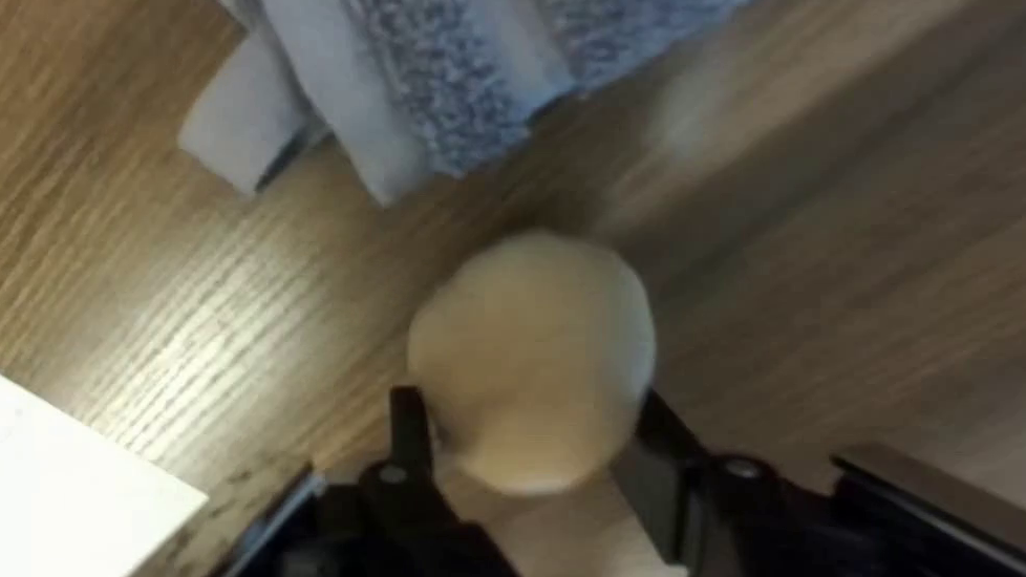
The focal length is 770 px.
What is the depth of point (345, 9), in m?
0.116
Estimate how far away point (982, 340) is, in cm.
17.5
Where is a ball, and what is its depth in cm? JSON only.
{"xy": [533, 360], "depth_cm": 14.5}
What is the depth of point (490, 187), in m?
0.158
